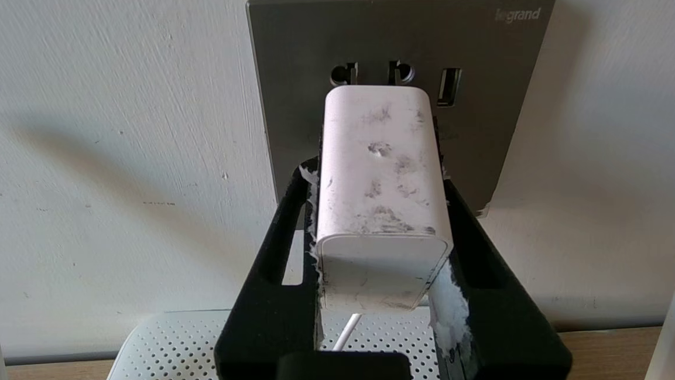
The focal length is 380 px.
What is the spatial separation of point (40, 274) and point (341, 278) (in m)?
0.172

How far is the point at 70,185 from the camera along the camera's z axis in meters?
0.151

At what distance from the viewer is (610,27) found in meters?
0.119

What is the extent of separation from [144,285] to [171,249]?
0.109 ft

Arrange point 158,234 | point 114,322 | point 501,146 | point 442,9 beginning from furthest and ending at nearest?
1. point 114,322
2. point 158,234
3. point 501,146
4. point 442,9

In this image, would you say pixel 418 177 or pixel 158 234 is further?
pixel 158 234

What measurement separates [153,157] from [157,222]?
0.035 m

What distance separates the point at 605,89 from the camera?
0.132 m

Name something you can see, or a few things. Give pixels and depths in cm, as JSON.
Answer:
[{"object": "dark-grey square wall socket", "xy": [488, 90], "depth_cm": 12.1}]

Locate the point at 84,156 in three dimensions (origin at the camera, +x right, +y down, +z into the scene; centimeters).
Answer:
(-9.5, -1.3, 14.2)

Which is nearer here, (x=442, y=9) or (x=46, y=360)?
(x=442, y=9)

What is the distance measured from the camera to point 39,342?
0.220 m

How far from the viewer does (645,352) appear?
0.213 meters

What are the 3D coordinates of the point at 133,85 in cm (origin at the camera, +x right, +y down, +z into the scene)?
(-6.8, -3.5, 12.5)

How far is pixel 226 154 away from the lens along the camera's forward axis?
14.4 centimetres

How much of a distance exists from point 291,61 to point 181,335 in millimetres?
154

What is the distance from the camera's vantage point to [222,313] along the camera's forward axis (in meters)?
0.205

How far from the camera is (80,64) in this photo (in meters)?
0.120
